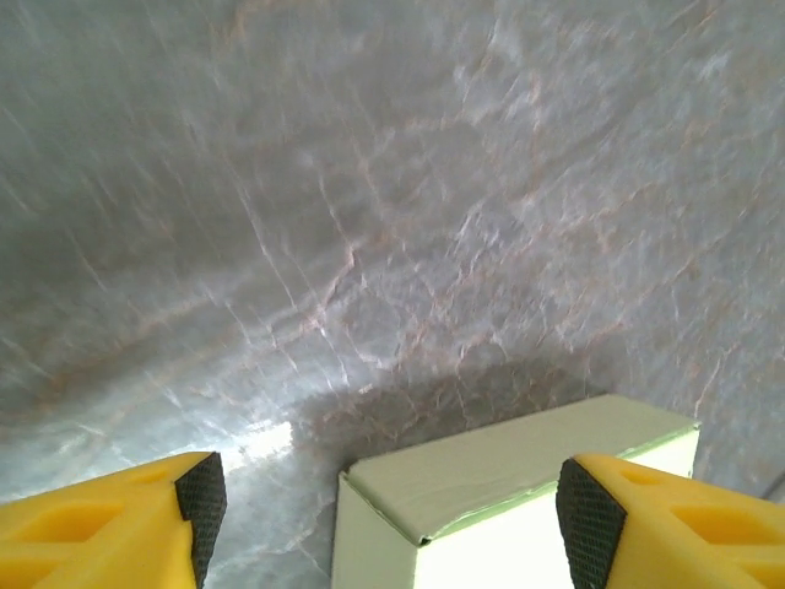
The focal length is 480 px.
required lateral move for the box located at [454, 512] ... right
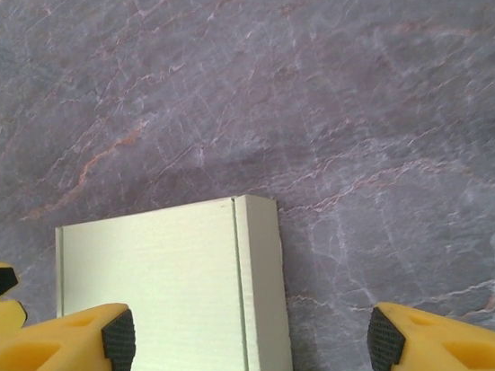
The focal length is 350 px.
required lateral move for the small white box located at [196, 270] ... left
